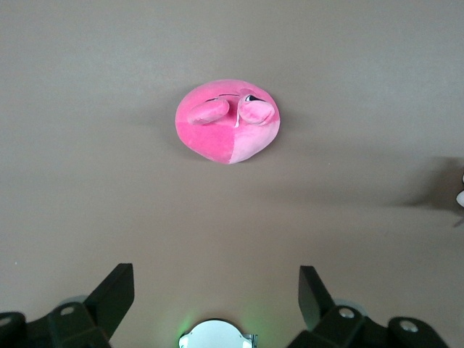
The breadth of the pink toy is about one hundred eighty-seven millimetres.
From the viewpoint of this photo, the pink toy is four hundred thirty-two millimetres away.
